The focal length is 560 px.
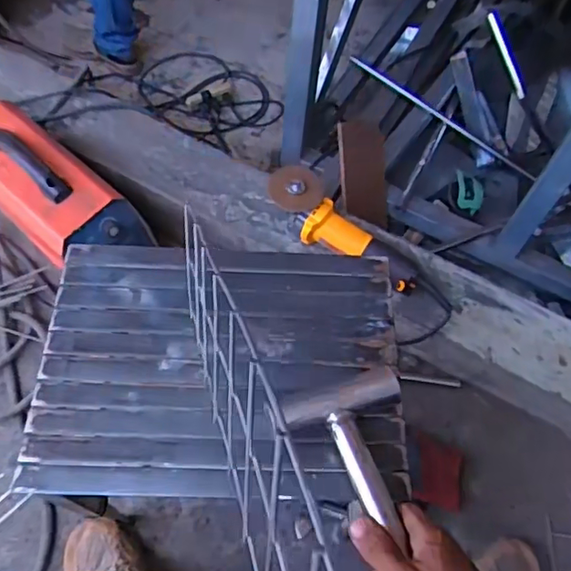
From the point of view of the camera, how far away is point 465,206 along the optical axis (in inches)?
54.26

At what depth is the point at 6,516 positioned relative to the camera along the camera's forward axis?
827 mm

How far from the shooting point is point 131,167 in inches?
41.34

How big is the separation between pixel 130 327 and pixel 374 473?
0.28m

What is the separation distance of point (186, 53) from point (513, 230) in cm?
118.4

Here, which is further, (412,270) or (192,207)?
(192,207)

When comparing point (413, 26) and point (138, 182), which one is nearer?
point (138, 182)

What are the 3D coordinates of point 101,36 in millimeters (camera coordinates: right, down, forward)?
(-519, -701, 1588)

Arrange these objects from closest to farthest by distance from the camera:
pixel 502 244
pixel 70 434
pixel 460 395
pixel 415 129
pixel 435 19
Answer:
pixel 70 434
pixel 460 395
pixel 502 244
pixel 415 129
pixel 435 19

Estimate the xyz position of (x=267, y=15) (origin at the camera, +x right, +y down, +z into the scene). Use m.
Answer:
(-0.056, -0.852, 1.773)

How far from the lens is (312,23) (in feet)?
3.48

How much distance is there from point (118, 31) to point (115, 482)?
4.724ft

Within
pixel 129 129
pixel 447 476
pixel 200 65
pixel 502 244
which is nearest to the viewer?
pixel 447 476

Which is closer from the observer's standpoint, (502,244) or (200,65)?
(502,244)

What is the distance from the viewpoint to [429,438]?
87.6 cm

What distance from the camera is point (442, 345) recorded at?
3.045ft

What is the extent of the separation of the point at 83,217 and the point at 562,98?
1223mm

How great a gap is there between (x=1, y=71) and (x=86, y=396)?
0.96 meters

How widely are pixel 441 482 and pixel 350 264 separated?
1.381 feet

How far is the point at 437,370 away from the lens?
96.1 cm

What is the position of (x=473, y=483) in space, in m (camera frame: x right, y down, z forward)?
(0.284, 0.300, 0.850)

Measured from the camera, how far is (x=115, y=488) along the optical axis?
497 millimetres

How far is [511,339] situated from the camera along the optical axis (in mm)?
905
